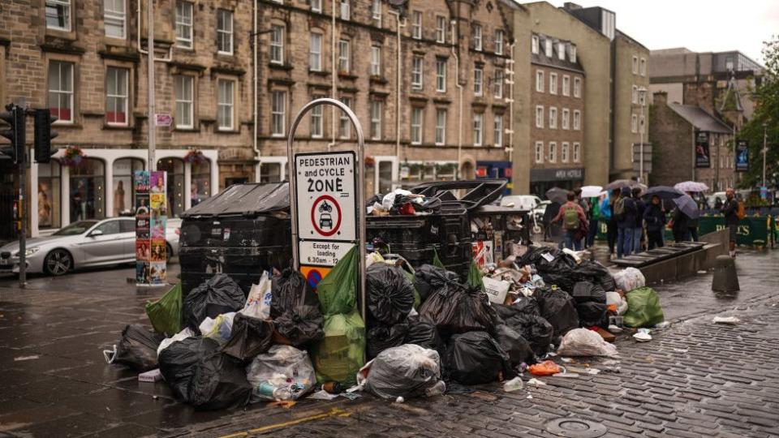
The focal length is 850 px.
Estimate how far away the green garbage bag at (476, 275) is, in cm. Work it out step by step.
Endpoints: (473, 260), (478, 289)
Real size: about 38.6 cm
Size in pixels = sqrt((478 - 473)^2 + (289 - 260)^2) = 29 px
Distance from the camera = focal length * real size / size in pixels = 850 * 38.6 / 29 = 1131.4 cm
